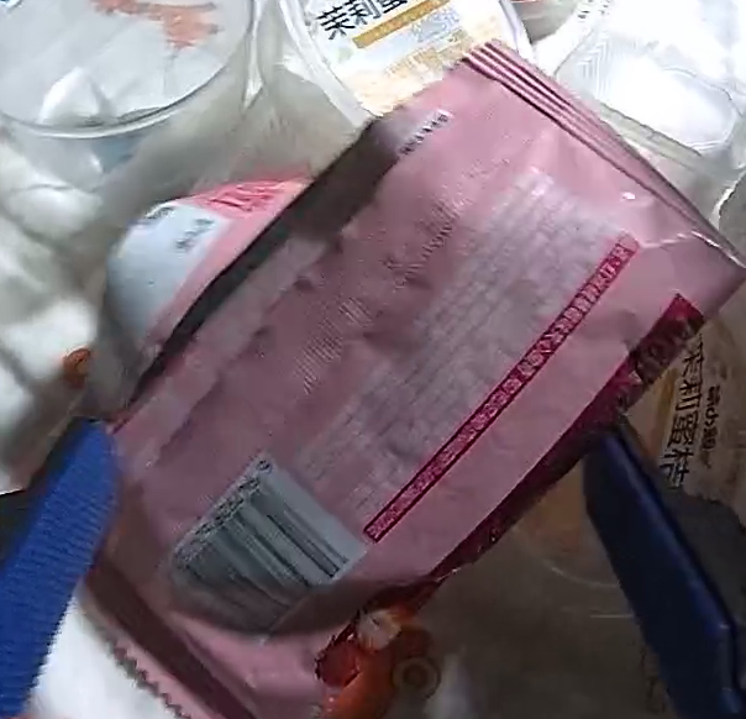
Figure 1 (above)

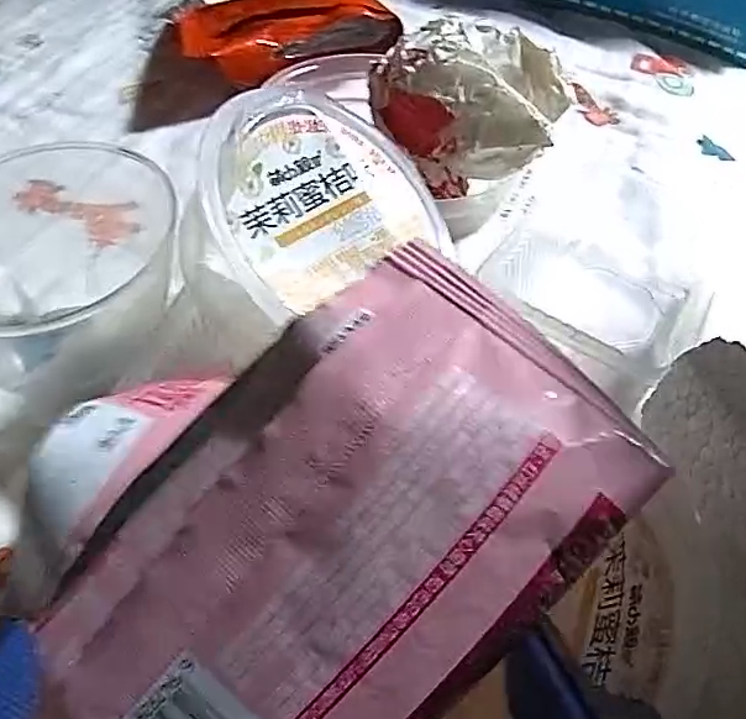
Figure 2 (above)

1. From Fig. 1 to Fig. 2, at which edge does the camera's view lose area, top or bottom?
bottom
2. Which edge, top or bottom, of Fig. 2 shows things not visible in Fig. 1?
top
